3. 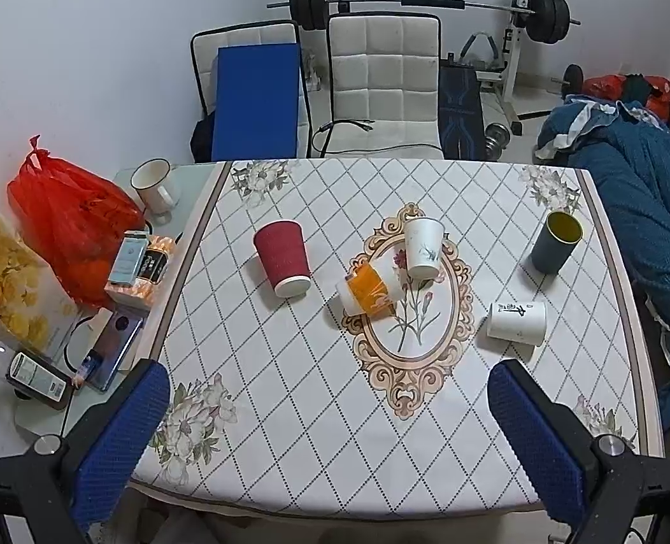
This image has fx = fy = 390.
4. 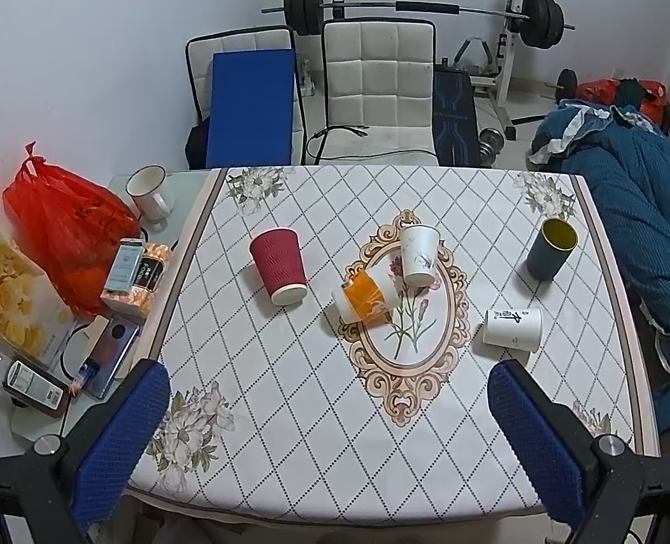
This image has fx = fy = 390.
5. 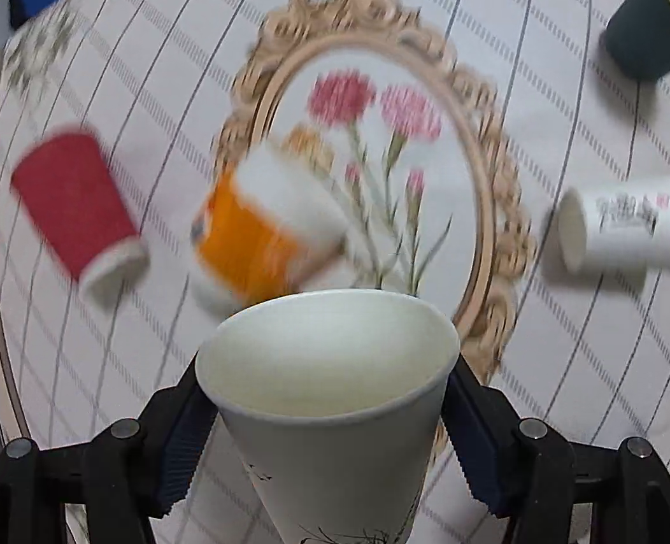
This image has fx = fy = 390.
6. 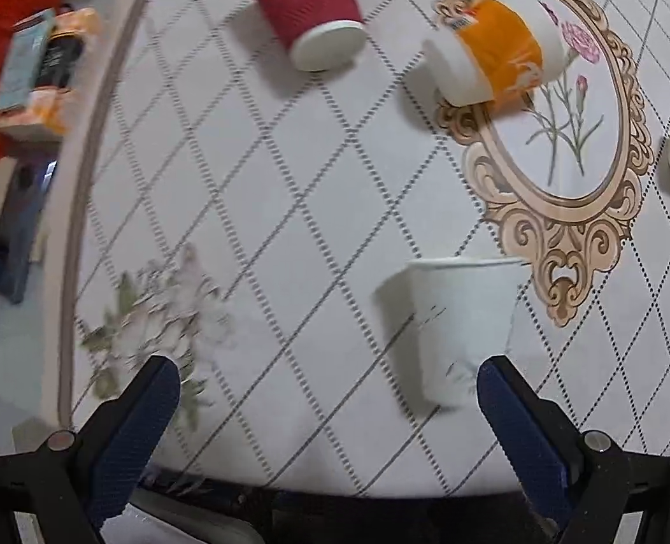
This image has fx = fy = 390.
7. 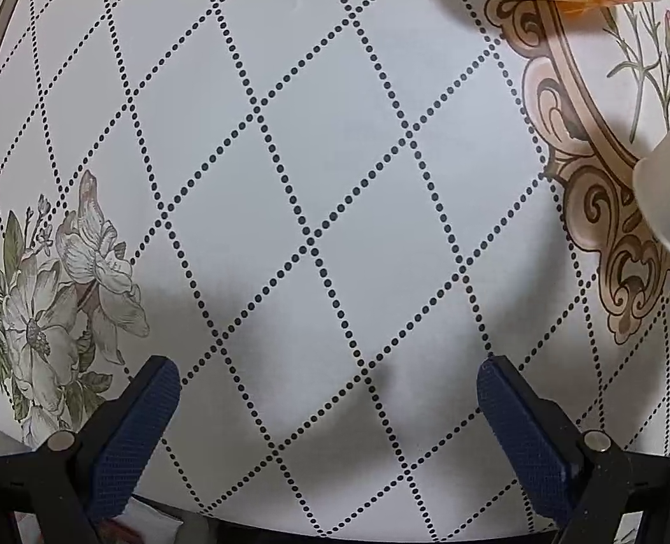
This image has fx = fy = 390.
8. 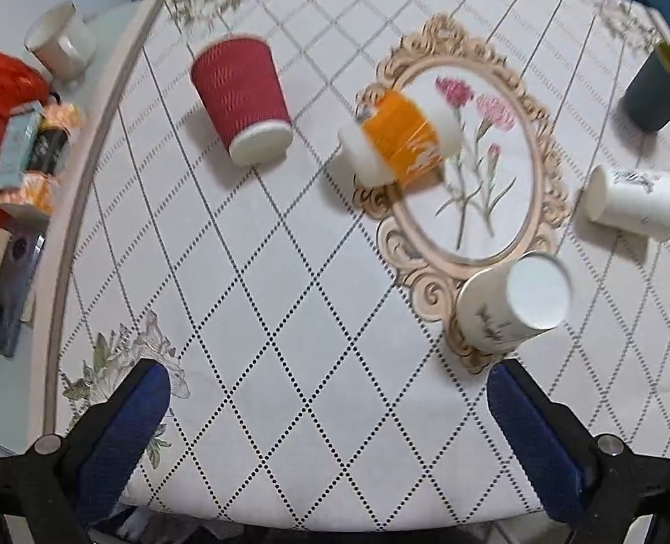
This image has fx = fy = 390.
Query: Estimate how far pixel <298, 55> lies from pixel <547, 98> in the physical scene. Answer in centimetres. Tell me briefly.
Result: 29.0 cm or so.
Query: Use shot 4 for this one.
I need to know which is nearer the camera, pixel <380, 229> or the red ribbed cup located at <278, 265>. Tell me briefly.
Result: It's the red ribbed cup located at <278, 265>.
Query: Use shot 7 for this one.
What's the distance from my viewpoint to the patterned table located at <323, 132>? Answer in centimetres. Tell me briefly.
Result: Its depth is about 15.9 cm.
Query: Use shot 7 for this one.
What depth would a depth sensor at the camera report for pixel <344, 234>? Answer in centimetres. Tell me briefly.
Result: Close to 16.4 cm.
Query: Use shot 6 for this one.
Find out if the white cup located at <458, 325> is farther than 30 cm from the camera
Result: No.
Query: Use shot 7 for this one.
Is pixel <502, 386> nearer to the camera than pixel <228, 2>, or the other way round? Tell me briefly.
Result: Pixel <502, 386>, it seems.
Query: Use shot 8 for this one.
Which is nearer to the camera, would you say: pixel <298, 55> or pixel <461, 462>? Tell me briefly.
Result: Pixel <461, 462>.
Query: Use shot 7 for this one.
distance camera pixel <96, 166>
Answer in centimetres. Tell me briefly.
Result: 16.3 cm from the camera.
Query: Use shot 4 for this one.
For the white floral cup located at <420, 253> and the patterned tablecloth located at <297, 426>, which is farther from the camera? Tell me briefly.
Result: Farther: the white floral cup
